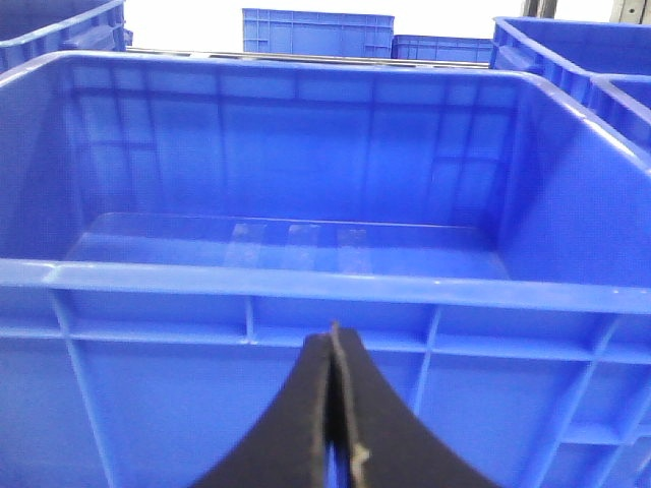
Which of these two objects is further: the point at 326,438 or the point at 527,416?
the point at 527,416

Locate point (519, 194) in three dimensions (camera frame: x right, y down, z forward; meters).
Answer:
(0.160, -0.033, 0.422)

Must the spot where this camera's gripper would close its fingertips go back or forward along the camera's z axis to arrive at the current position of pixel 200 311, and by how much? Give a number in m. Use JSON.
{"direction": "forward", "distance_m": 0.067}

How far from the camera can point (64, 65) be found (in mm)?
417

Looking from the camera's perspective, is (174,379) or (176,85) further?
(176,85)

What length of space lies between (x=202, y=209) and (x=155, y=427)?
0.976ft

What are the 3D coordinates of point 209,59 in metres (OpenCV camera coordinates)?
(-0.103, -0.148, 0.427)

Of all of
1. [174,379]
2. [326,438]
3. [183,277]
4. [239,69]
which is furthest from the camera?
[239,69]

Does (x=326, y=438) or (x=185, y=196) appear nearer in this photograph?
(x=326, y=438)

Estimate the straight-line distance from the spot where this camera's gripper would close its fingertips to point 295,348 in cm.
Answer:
7.8

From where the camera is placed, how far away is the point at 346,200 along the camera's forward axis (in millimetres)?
484

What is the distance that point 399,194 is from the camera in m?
0.480

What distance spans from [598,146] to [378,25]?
99.4 centimetres

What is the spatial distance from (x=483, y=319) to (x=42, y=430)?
19.3 cm

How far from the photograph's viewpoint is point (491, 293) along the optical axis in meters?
0.175

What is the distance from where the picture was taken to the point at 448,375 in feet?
0.656

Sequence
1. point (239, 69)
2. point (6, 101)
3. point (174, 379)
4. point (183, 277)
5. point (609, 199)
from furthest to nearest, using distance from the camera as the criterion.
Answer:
point (239, 69), point (6, 101), point (609, 199), point (174, 379), point (183, 277)

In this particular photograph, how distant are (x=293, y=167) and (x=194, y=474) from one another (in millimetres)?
292

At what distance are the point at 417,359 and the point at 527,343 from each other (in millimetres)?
41

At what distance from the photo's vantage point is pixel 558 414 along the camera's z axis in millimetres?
209

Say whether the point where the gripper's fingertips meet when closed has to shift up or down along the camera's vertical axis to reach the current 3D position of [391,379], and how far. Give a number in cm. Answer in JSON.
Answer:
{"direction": "down", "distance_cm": 2.8}

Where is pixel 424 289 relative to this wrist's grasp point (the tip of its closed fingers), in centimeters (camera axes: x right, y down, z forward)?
(3.3, -1.2, 5.7)

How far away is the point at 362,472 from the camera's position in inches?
2.53

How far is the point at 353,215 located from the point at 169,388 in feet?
1.017

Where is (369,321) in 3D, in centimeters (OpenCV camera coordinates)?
(1.5, 3.3, 18.6)

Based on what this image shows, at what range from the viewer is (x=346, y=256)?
45.1 centimetres

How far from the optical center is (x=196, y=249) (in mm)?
452
